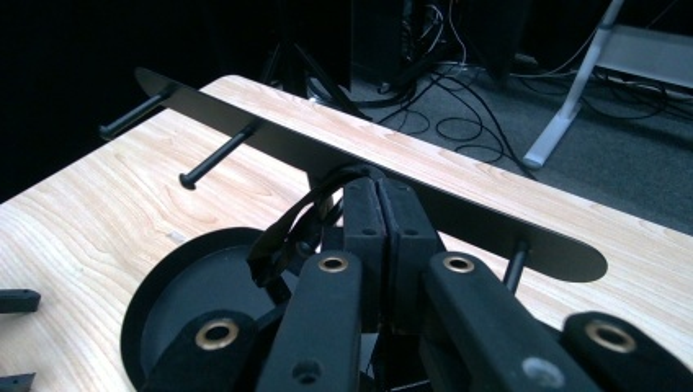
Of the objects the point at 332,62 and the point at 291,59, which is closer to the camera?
the point at 291,59

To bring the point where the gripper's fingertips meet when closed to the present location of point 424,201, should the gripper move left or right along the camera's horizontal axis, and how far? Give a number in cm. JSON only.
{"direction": "right", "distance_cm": 2.1}

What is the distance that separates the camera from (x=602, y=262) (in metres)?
0.114

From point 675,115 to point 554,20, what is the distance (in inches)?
24.82

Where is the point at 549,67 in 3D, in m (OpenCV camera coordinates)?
(0.964, -0.605, 1.666)

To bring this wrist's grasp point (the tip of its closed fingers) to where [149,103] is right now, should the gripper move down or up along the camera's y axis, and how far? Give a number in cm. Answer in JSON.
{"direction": "up", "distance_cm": 5.7}

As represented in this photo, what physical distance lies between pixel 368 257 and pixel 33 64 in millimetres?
1042

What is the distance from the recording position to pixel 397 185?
0.107 meters

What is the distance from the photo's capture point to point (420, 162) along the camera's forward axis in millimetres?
423

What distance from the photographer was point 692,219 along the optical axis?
3.629 ft

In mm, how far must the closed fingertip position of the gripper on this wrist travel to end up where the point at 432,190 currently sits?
32

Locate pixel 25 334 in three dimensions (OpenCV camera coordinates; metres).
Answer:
(-0.282, 0.122, 0.311)

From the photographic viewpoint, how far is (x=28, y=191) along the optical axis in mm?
439

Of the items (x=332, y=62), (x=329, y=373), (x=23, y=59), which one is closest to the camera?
(x=329, y=373)

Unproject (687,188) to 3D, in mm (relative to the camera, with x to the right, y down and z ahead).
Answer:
(1150, -24, 1190)

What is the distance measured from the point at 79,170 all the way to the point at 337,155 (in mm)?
468

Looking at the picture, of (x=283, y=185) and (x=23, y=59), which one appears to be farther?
(x=23, y=59)

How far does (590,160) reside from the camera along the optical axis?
4.281 feet

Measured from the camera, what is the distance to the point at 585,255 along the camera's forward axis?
0.380 ft

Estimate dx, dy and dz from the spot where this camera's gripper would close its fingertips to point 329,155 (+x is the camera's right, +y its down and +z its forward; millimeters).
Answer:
(-16, -23, 39)

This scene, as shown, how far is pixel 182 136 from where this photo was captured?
494mm

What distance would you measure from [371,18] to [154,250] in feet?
4.326

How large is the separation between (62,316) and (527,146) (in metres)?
1.454

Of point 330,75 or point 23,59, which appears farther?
point 330,75

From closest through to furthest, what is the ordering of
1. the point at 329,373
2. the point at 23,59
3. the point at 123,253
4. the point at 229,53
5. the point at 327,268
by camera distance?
the point at 329,373, the point at 327,268, the point at 123,253, the point at 23,59, the point at 229,53

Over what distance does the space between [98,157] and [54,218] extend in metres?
0.105

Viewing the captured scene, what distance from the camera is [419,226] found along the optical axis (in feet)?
0.270
